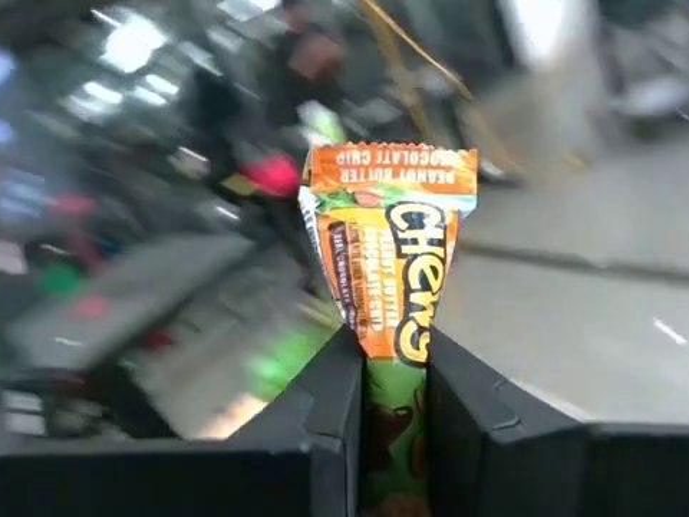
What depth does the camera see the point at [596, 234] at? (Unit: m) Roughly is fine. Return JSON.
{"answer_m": 2.2}
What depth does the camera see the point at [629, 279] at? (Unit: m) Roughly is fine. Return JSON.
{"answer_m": 1.9}
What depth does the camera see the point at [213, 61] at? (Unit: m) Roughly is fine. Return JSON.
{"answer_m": 3.0}
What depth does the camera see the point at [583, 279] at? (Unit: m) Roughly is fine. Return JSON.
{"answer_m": 2.0}
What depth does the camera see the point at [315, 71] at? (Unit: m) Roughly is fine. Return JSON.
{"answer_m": 3.1}
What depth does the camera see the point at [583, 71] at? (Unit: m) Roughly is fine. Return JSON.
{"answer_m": 3.0}
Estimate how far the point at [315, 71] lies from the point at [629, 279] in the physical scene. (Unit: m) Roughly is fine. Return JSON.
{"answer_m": 2.2}
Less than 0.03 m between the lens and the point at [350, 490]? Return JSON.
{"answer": false}
